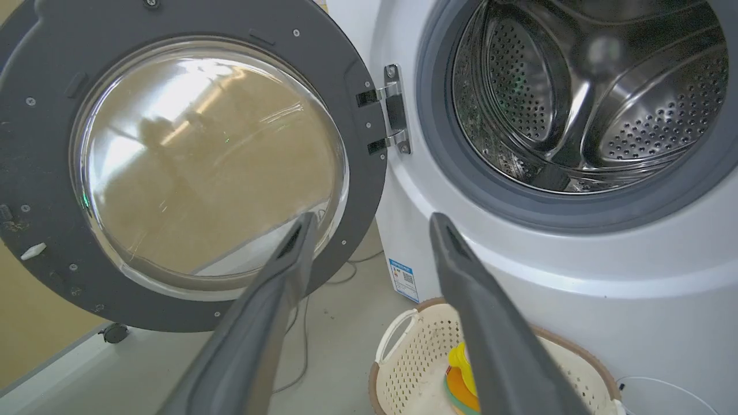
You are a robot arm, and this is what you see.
Measured from the camera, the surface at <462, 207> is 46 cm away.
Judging by eye, the door at <357, 57> is 38 cm from the camera.
The depth gap between the surface at <620, 71> and the farther surface at <533, 97> is 13 cm.
